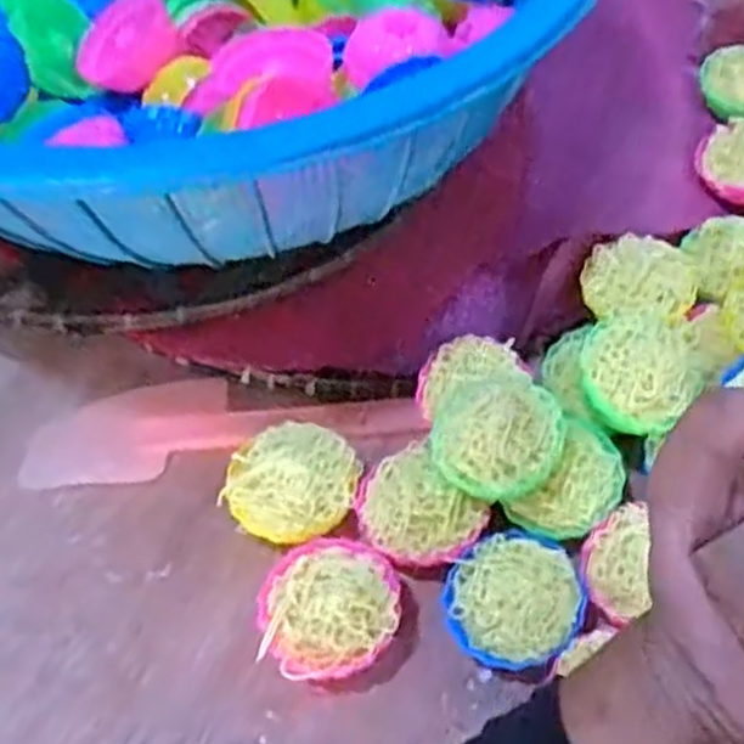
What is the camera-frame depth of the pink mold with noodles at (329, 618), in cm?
41.3
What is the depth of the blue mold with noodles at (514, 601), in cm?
41.7
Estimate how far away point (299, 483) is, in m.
0.431
